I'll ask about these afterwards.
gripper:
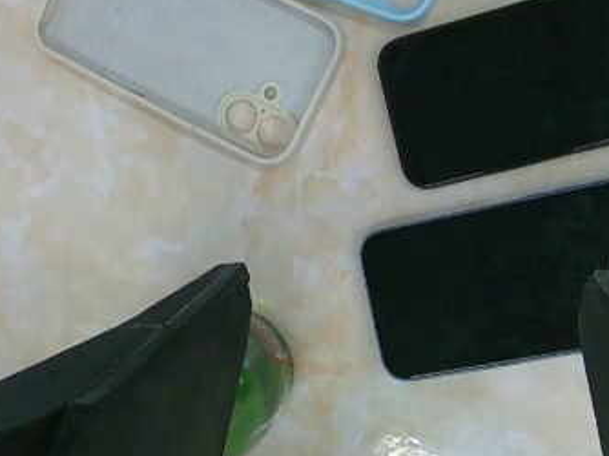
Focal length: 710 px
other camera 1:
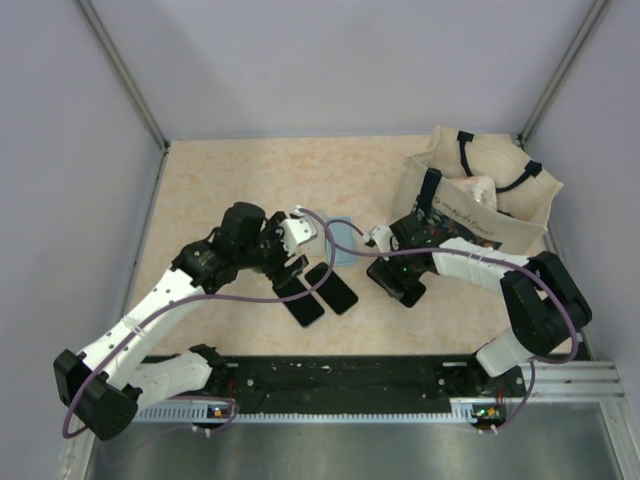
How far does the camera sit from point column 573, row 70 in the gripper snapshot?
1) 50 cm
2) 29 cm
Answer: 2
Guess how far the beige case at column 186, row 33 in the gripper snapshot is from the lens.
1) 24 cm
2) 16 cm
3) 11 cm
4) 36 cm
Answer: 4
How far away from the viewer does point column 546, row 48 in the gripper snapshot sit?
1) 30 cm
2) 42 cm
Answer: 1
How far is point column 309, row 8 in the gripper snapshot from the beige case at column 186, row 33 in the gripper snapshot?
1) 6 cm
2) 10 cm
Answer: 1
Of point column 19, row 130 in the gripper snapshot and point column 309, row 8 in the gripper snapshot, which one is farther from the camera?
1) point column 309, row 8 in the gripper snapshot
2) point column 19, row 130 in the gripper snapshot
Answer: 2
